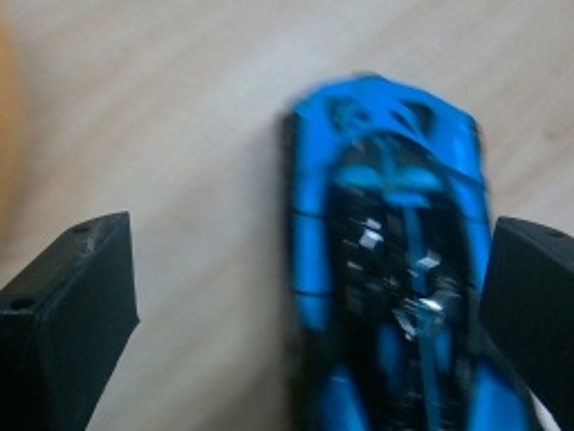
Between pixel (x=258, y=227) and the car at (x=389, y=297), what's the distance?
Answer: 0.056m.
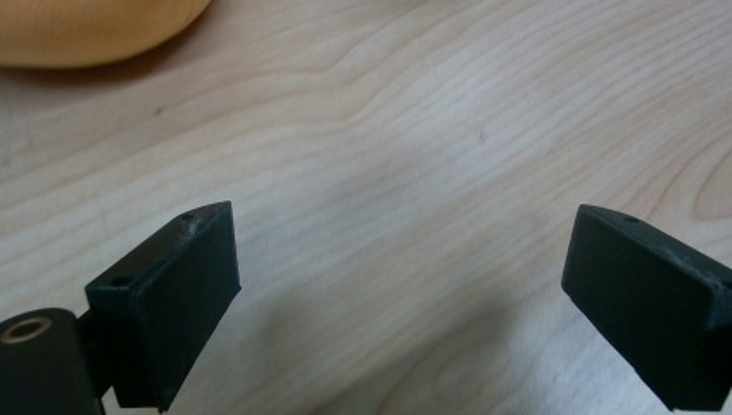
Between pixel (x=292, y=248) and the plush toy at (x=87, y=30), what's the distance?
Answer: 0.109m.
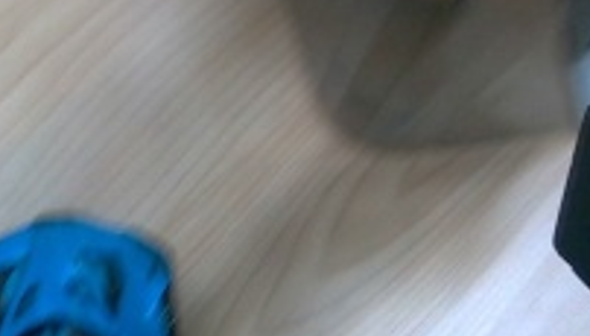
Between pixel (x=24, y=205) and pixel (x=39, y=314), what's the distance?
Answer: 0.045m.
